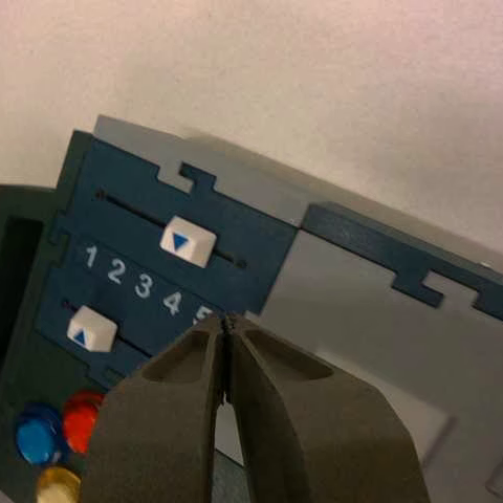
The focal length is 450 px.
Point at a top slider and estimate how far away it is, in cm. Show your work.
Position in the image: (188, 241)
Opposite edges: (164, 230), (210, 251)
Apparent size = sqrt((210 - 164)**2 + (251 - 230)**2) = 51 px
Physical size ~ 2.0 cm
Distance = focal length * physical size / apparent size = 450 * 2.0 / 51 = 17.6 cm
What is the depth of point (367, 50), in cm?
22.8
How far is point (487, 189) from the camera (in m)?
0.214
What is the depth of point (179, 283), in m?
0.187
